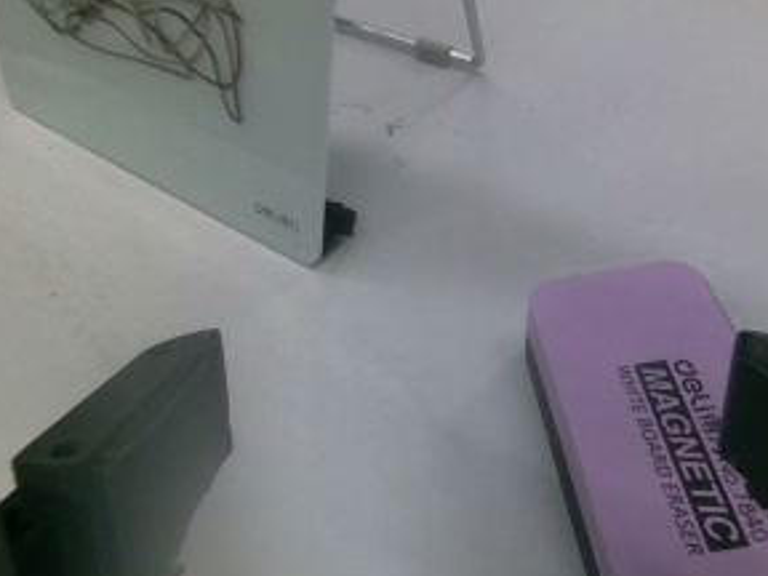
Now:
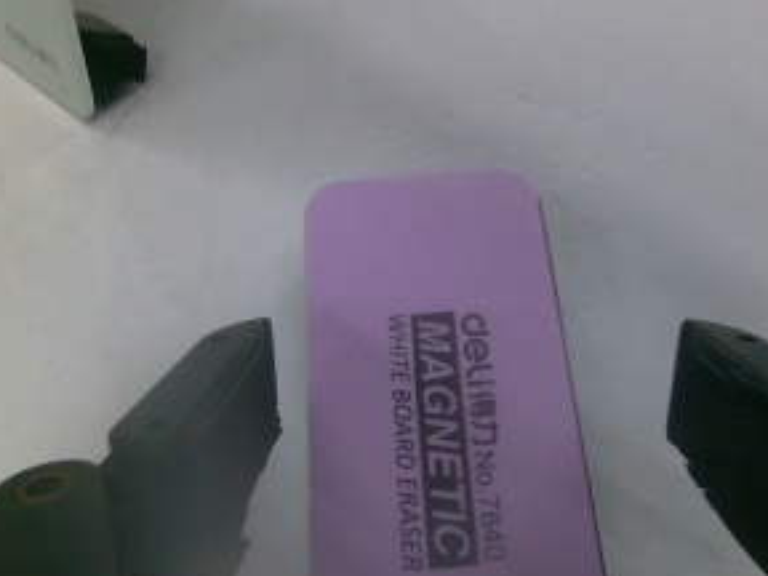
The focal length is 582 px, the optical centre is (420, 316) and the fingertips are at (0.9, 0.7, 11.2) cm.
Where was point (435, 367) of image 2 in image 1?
[664, 400]
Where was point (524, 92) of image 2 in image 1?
[646, 217]
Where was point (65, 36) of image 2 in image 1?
[315, 203]
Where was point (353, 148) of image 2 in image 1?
[525, 267]
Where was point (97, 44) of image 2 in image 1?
[328, 208]
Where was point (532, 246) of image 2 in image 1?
[711, 310]
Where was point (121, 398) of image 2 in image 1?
[376, 471]
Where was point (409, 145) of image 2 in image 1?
[567, 262]
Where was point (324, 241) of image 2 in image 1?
[552, 319]
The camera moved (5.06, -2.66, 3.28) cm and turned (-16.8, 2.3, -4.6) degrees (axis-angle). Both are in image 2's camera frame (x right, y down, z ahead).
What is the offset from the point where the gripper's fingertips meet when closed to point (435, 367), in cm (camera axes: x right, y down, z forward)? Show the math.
Same point in image 1: (664, 400)
Lens distortion: small
With the camera's turn undone = (664, 400) rotated by (16.8, -2.3, 4.6) degrees = (636, 246)
Parallax in x = 636 - 435 = 201 px
Pixels from centre = 636 - 420 = 216 px
Depth = (focal length · move right - pixels from centre · move ahead) / parallax = (582 · 5.06 - 216 · 3.28) / 201 = (2944.92 - 708.48) / 201 = 2236.44 / 201 = 11.1 cm
Right of the camera = (x - centre x) · depth / focal length = (435 - 420) · 11.1 / 582 = 0.3 cm
Down from the camera = (y - centre y) · depth / focal length = (367 - 316) · 11.1 / 582 = 1.0 cm
Offset = (right, down, depth) - fingertips = (0.3, 1.0, 11.1) - (0.9, 0.7, 11.2) = (-0.6, 0.3, -0.1) cm
Would the fingertips close on that exact spot? yes
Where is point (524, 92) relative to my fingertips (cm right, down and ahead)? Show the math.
Same point in image 1: (646, 217)
Lens distortion: small
With the camera's turn undone = (646, 217) rotated by (16.8, -2.3, 4.6) degrees = (654, 50)
Parallax in x = 654 - 524 = 130 px
Pixels from centre = 654 - 420 = 234 px
Depth = (focal length · move right - pixels from centre · move ahead) / parallax = (582 · 5.06 - 234 · 3.28) / 130 = (2944.92 - 767.52) / 130 = 2177.4 / 130 = 16.7 cm
Right of the camera = (x - centre x) · depth / focal length = (524 - 420) · 16.7 / 582 = 3.0 cm
Down from the camera = (y - centre y) · depth / focal length = (92 - 316) · 16.7 / 582 = -6.4 cm
Offset = (right, down, depth) - fingertips = (3.0, -6.4, 16.7) - (0.9, 0.7, 11.2) = (2.1, -7.1, 5.5) cm
Would the fingertips close on that exact spot? no
